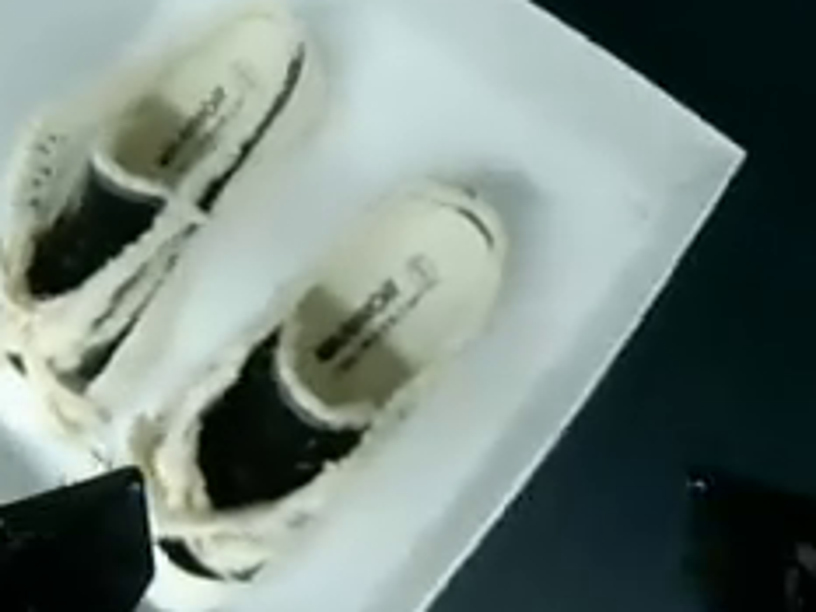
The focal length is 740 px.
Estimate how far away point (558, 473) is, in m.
0.351
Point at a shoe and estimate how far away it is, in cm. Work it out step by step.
Location: (257, 449)
Edge pixels: (256, 332), (364, 452)
Span in pixels = sqrt((364 - 256)^2 + (452 - 332)^2) = 161 px
Actual span: about 6.7 cm
Depth = focal length * actual span / span in pixels = 740 * 6.7 / 161 = 30.8 cm
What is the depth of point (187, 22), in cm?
39.0
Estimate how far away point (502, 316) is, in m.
0.358
